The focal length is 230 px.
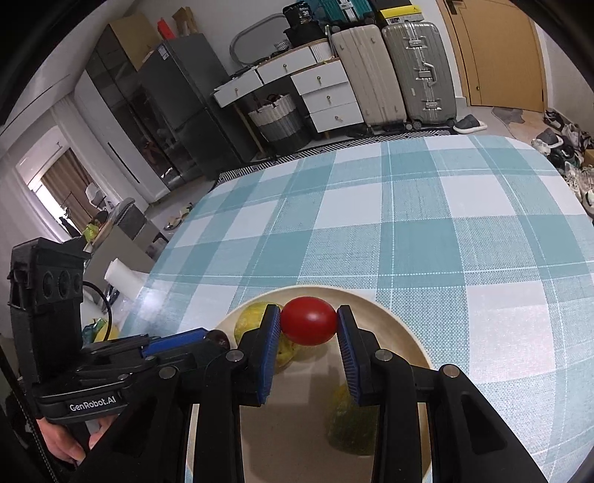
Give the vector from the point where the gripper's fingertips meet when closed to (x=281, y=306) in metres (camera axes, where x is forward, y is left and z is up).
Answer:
(0.051, 0.022, -0.003)

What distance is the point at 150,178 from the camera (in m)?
2.38

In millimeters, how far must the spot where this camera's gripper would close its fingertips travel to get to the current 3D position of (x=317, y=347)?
45

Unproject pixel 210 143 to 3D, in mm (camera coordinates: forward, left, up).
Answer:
(1690, 854, 1003)

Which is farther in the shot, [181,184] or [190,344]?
[181,184]

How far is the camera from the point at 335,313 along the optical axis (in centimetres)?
11.9

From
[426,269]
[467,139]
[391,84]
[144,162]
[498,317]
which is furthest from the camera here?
[144,162]

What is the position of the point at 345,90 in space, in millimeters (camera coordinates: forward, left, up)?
(1161, -244, 1070)

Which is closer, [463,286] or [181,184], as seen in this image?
[463,286]

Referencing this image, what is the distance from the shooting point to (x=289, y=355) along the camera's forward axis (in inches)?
5.86

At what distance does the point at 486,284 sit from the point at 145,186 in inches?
139.75

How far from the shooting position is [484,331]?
118 mm

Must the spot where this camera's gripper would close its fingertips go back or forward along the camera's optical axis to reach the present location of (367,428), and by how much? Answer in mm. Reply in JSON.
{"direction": "back", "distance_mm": 48}

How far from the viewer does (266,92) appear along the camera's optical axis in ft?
5.24

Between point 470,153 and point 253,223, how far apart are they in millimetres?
328

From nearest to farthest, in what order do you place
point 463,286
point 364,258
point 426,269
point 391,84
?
point 463,286
point 426,269
point 364,258
point 391,84

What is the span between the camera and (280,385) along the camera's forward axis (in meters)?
0.15

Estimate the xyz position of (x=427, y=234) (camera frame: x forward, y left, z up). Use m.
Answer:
(0.189, -0.110, 0.022)

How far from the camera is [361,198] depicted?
0.844 ft

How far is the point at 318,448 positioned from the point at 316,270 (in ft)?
0.51

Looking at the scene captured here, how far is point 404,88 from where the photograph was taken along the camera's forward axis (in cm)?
102.0

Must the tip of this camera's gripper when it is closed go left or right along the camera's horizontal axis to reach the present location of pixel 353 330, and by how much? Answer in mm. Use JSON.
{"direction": "right", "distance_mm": 19}

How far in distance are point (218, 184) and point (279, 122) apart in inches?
31.35

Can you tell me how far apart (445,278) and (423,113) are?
1454 millimetres

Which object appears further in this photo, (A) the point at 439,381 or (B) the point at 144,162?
(B) the point at 144,162

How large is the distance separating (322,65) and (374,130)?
0.57 metres

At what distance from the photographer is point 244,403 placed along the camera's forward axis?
0.06 metres
